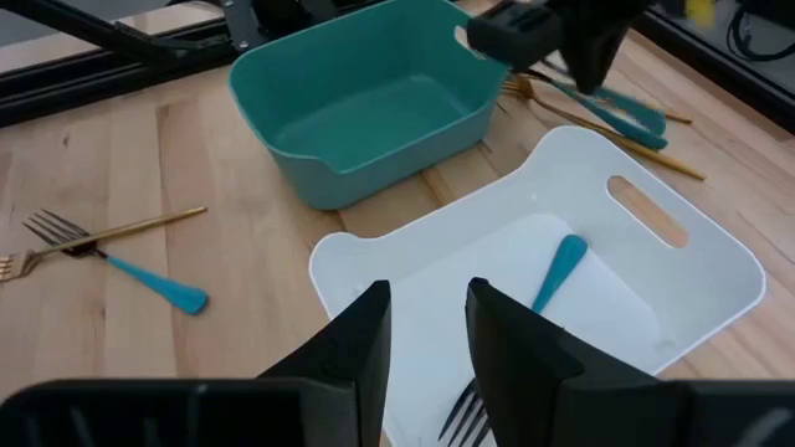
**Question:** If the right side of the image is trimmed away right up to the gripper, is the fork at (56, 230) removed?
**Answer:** No

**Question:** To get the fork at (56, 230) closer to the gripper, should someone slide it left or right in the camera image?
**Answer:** Right

